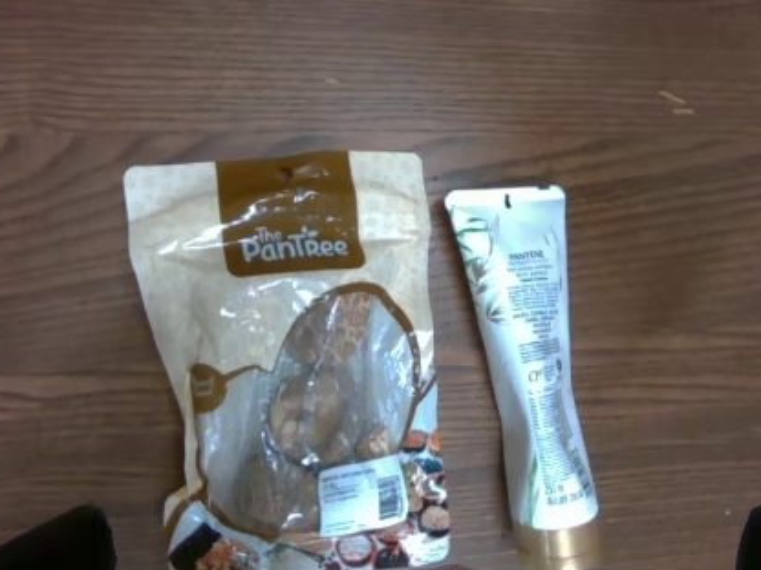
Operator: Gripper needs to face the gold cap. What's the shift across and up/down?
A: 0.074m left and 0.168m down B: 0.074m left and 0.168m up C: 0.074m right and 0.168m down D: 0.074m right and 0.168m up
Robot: C: 0.074m right and 0.168m down
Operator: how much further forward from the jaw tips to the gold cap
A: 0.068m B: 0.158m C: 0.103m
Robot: B: 0.158m
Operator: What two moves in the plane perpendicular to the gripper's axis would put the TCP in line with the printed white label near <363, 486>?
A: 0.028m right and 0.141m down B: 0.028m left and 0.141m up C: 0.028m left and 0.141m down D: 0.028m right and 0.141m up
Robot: C: 0.028m left and 0.141m down
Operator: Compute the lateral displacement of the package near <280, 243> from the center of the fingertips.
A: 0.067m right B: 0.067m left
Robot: B: 0.067m left
